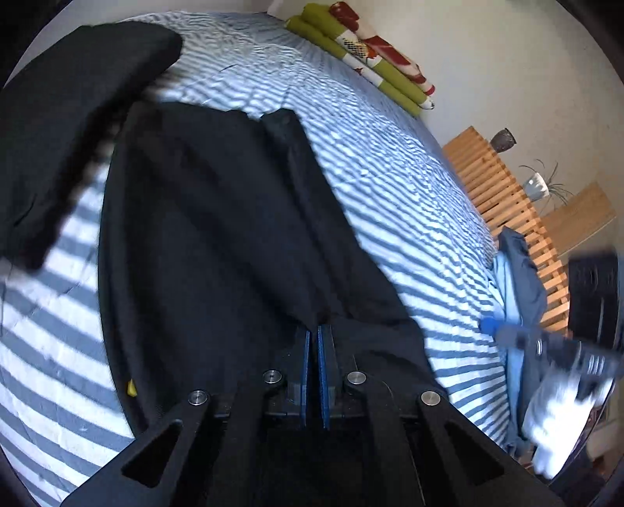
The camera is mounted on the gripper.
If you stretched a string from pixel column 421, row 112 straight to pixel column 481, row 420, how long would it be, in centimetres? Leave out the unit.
171
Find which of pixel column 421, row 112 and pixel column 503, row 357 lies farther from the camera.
pixel column 421, row 112
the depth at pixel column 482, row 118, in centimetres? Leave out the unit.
111
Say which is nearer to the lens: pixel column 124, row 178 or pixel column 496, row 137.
pixel column 124, row 178
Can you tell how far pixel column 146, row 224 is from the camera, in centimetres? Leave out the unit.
11
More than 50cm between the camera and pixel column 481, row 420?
Nope.
